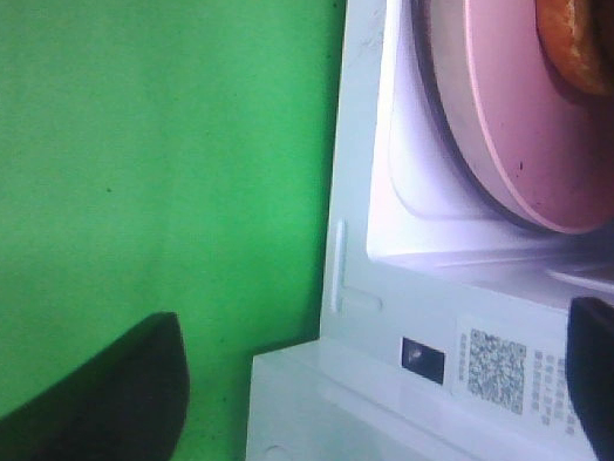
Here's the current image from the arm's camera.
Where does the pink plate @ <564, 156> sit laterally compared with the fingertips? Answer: Right by 10.9 cm
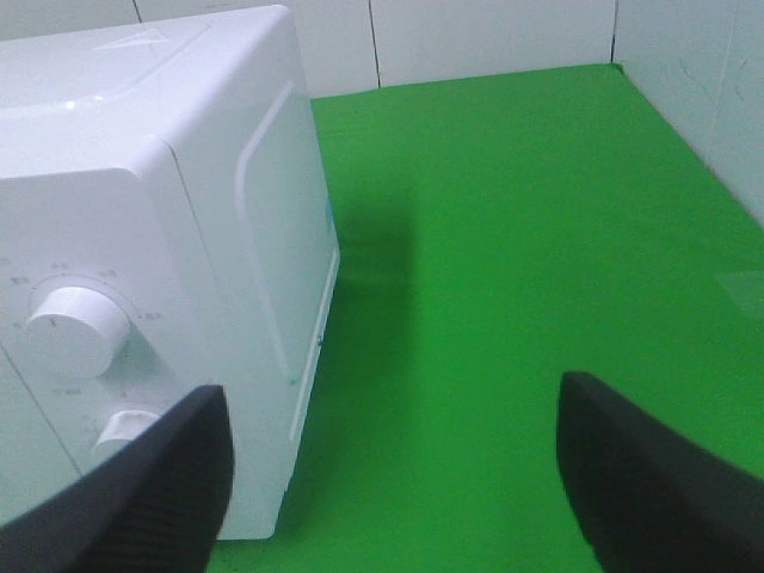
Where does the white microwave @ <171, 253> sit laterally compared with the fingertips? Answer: Left by 8.2 cm
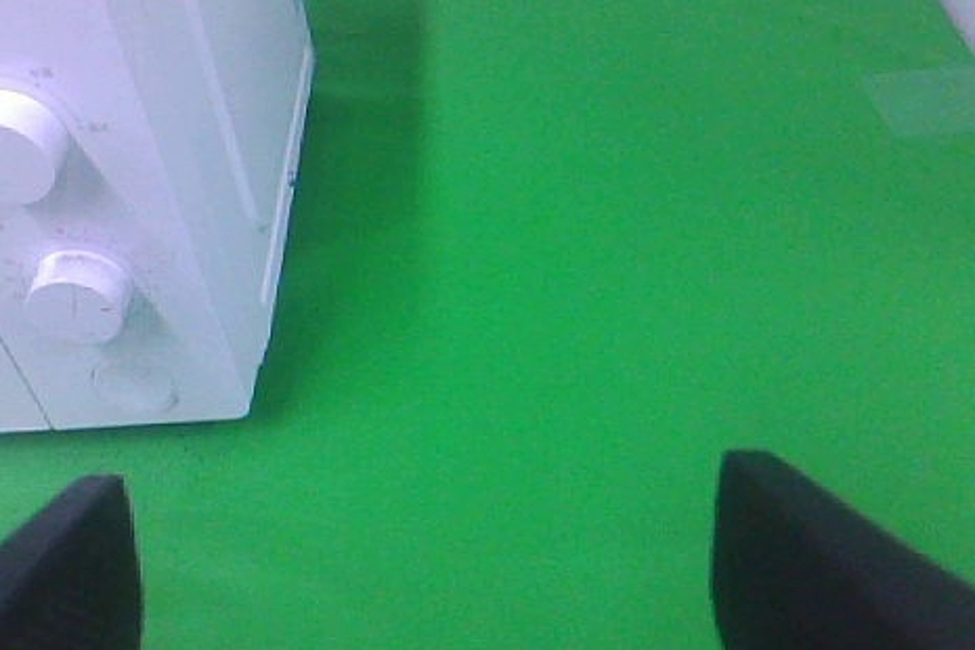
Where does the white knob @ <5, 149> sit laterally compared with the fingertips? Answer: Left by 12.5 cm
